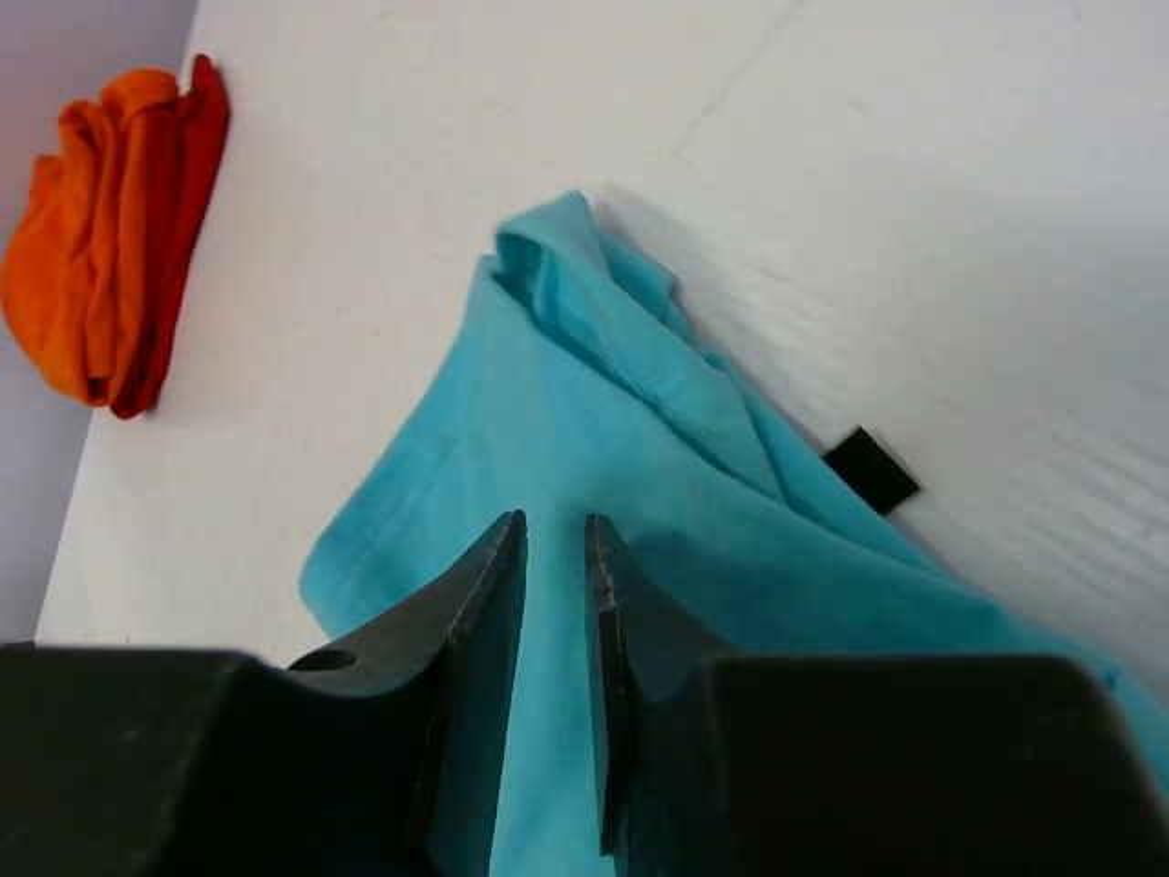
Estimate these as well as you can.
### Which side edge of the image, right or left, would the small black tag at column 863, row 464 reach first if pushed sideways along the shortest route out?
right

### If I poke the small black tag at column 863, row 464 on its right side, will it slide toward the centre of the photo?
yes

